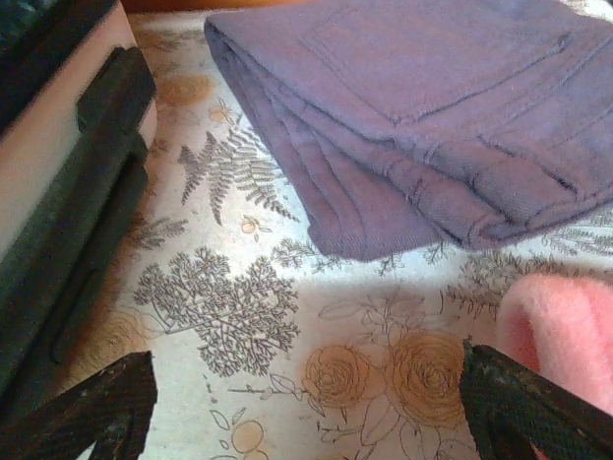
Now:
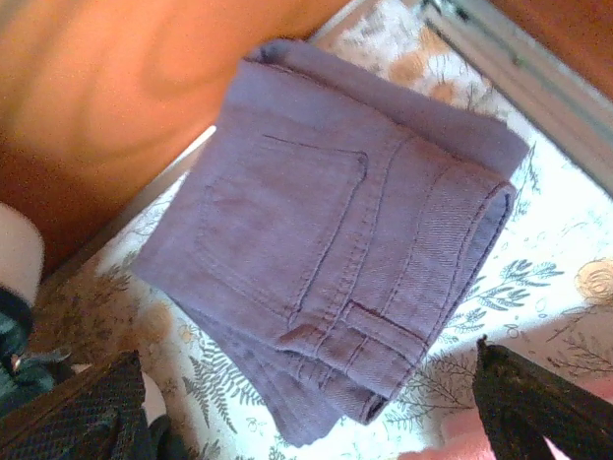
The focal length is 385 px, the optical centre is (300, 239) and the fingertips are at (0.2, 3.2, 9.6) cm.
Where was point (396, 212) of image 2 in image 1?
[593, 84]
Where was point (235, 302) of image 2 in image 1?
[334, 85]
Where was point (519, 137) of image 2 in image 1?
out of view
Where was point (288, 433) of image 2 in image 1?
[331, 224]
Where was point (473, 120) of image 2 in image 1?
out of view
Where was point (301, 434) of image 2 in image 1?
[351, 231]
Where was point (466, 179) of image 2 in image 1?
out of view
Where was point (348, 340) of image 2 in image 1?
[489, 151]
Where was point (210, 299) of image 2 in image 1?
[302, 71]
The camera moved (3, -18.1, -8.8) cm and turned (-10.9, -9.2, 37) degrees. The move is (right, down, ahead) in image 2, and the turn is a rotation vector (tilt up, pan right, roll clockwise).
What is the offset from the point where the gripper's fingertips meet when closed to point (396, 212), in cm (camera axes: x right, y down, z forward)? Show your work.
Same point in image 1: (593, 84)
Lens distortion: small
With the camera's turn undone = (593, 84) rotated by (10.9, 9.2, -37) degrees = (524, -257)
Parallax in y = -257 - 212 = -469 px
Pixels from centre = -257 - 239 = -496 px
Depth = (focal length × move down - pixels from centre × move ahead) / parallax = (385 × (-18.1) - (-496) × (-8.8)) / (-469) = (-6968.5 - 4364.8) / (-469) = -11333.3 / (-469) = 24.2 cm
Right of the camera = (x - centre x) × depth / focal length = (396 - 300) × 24.2 / 385 = 6.0 cm
Down from the camera = (y - centre y) × depth / focal length = (212 - 239) × 24.2 / 385 = -1.7 cm
From the fingertips = (right, down, depth) - fingertips = (6.0, -1.7, 24.2) - (0.2, 3.2, 9.6) = (5.8, -4.9, 14.6) cm
If I closed now, would that point be between the fingertips? no
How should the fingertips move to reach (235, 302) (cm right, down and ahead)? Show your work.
Same point in image 1: (334, 85)
Lens distortion: small
With the camera's turn undone = (334, 85) rotated by (10.9, 9.2, -37) degrees = (264, -13)
Parallax in y = -13 - 302 = -315 px
Pixels from centre = -13 - 239 = -252 px
Depth = (focal length × move down - pixels from centre × move ahead) / parallax = (385 × (-18.1) - (-252) × (-8.8)) / (-315) = (-6968.5 - 2217.6) / (-315) = -9186.1 / (-315) = 29.2 cm
Right of the camera = (x - centre x) × depth / focal length = (235 - 300) × 29.2 / 385 = -4.9 cm
Down from the camera = (y - centre y) × depth / focal length = (302 - 239) × 29.2 / 385 = 4.8 cm
From the fingertips = (right, down, depth) - fingertips = (-4.9, 4.8, 29.2) - (0.2, 3.2, 9.6) = (-5.1, 1.6, 19.6) cm
If I closed now, would that point be between the fingertips? no
